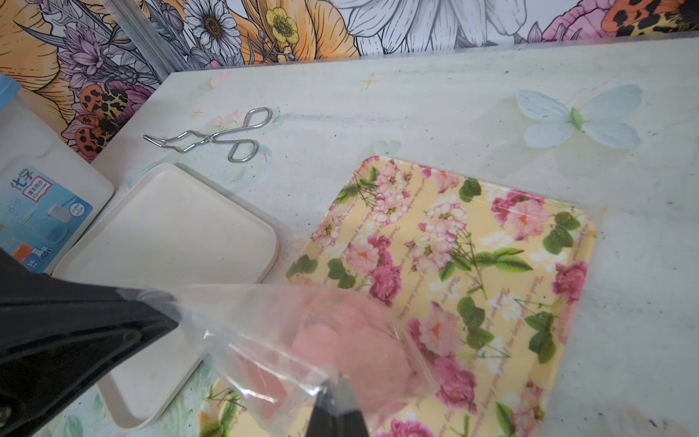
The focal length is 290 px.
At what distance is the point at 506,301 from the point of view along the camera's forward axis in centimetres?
22.9

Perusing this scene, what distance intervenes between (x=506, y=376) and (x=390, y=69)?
1.265 ft

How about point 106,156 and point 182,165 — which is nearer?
point 182,165

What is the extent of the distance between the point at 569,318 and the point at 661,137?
19.2cm

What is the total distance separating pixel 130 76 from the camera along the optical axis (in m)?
0.64

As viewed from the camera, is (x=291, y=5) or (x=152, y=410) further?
(x=291, y=5)

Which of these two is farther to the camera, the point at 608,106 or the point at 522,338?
the point at 608,106

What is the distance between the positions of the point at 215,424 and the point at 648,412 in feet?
0.99

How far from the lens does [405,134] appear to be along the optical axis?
1.175 ft

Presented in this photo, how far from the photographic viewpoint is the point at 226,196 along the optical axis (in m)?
0.39

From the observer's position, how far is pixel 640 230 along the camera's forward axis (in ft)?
0.77

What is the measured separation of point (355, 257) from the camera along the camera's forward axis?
0.929 feet

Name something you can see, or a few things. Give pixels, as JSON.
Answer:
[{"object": "ziploc bag", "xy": [243, 323]}]

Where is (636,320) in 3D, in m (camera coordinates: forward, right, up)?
(0.206, 0.195, -0.065)

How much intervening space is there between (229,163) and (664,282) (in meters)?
0.47

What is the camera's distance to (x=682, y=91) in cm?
28.9

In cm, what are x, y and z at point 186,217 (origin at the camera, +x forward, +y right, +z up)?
(38.6, -22.2, 0.1)

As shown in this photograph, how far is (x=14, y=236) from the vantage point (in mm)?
359
